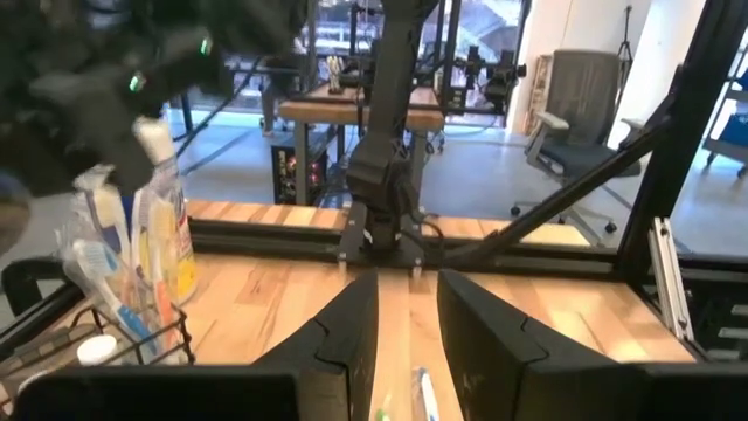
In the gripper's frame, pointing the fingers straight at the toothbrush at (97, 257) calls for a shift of 7.1 in to the left and 1.9 in down.
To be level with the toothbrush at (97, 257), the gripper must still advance 4.3 in.
